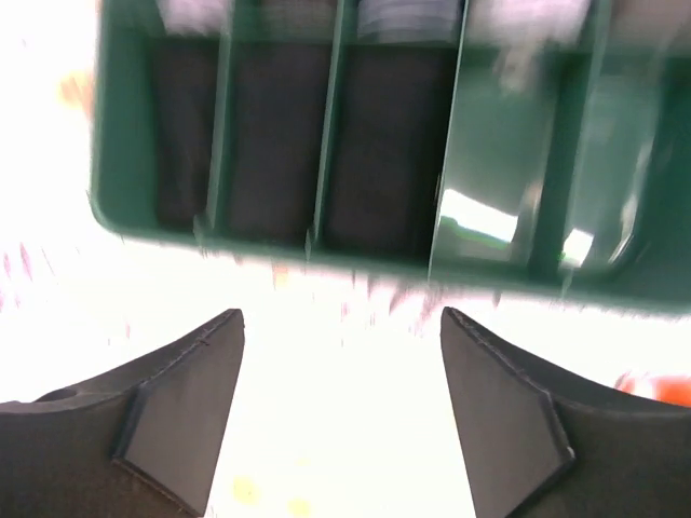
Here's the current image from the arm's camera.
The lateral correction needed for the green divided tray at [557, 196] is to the right.
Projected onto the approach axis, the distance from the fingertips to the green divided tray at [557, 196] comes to 9 cm.
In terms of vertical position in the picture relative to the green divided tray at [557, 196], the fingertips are further down.
